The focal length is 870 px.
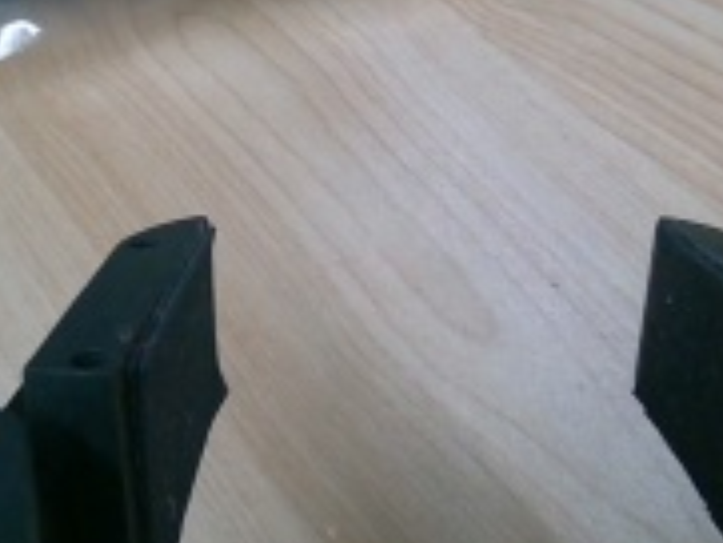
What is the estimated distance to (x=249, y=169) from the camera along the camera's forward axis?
0.17 meters

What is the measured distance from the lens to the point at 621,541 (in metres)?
0.13

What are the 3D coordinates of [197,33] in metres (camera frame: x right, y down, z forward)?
(-0.036, -0.052, 0.188)

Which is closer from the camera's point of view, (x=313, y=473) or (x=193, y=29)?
(x=313, y=473)

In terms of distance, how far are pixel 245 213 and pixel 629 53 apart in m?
0.09

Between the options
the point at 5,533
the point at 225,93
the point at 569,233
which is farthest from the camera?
the point at 225,93

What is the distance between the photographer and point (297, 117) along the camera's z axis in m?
0.17

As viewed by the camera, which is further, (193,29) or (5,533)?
(193,29)

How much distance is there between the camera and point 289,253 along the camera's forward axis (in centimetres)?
15.8

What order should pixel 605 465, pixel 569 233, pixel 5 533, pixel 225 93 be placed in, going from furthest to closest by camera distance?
pixel 225 93
pixel 569 233
pixel 605 465
pixel 5 533

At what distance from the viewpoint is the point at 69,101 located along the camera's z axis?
0.18 metres

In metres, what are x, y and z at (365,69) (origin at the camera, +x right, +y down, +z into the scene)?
(0.001, -0.042, 0.179)

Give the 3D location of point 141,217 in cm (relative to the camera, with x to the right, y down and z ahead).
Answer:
(-4.2, -1.0, 16.4)

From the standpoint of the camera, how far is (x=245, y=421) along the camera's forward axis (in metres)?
0.14

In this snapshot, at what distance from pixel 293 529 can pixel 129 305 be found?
6.3cm

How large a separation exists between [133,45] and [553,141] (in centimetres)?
9.2

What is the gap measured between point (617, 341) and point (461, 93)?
0.06 metres

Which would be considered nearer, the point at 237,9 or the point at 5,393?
the point at 5,393

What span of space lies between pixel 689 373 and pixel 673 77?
9.6 cm

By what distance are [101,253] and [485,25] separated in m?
0.09

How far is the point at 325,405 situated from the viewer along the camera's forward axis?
0.467 ft

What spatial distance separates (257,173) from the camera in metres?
0.17

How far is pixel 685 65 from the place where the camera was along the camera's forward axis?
0.570 feet
